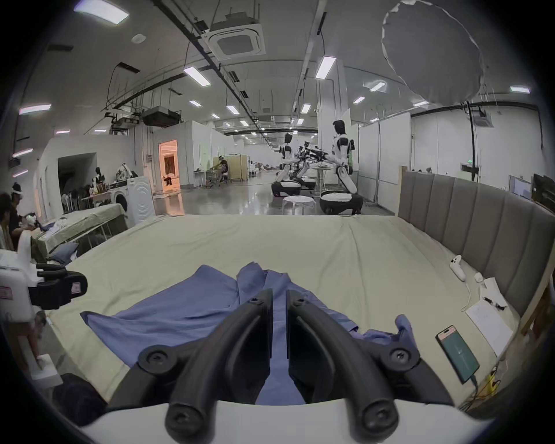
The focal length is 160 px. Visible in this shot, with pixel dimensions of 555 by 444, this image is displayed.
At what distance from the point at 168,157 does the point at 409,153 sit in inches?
353.06

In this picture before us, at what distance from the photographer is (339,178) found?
2.542m

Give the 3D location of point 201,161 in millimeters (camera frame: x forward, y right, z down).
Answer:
(6944, -3569, -2881)

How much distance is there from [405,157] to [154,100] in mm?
9292

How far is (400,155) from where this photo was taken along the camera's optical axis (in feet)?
6.940

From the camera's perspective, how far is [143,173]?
5.549m

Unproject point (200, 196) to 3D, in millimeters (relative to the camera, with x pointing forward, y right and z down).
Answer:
(5048, -2539, -867)

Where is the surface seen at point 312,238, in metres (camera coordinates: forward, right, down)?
(0.731, 0.159, 0.075)

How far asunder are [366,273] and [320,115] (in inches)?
251.35

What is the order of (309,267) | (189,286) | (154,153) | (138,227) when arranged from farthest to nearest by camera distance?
(154,153) > (138,227) > (309,267) > (189,286)

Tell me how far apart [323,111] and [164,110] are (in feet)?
20.260

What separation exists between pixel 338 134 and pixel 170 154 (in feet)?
25.210

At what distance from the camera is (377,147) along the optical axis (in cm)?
278.4

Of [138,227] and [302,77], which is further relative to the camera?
[302,77]

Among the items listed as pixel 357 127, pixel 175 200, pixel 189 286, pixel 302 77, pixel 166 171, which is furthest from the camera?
pixel 166 171

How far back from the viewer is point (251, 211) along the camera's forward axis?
3177 millimetres

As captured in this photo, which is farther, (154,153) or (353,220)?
(154,153)

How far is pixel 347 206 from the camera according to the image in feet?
7.940

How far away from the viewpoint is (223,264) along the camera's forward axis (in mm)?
541

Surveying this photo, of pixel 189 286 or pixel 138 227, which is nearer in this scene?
pixel 189 286

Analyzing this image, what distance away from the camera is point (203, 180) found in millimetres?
6960

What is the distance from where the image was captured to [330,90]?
15.288 feet

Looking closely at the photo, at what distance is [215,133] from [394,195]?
26.464ft
